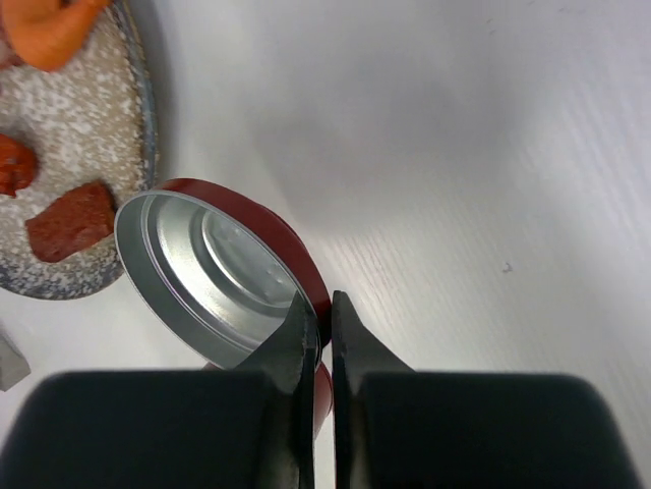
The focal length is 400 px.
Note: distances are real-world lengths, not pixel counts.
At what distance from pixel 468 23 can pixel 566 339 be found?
0.154 meters

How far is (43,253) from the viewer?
10.06 inches

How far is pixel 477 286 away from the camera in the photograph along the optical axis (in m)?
0.201

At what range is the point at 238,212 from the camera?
116 millimetres

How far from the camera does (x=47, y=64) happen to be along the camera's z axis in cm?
20.5

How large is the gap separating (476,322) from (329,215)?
0.314ft

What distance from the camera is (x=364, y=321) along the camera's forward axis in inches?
9.08

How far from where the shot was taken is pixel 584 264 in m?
0.180

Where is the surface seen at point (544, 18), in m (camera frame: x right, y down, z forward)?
(0.083, -0.088, 0.151)

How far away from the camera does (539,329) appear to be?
0.199m

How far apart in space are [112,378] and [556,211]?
18.8cm

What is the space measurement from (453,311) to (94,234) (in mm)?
218

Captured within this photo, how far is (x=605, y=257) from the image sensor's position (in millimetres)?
176

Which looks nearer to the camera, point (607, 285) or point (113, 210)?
point (607, 285)

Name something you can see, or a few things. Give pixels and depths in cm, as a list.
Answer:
- lid (203, 270): 16.5 cm

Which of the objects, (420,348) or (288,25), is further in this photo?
(420,348)

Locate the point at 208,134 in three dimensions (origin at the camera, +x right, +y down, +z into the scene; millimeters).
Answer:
(-66, -62, 217)

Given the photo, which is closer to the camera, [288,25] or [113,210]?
[288,25]
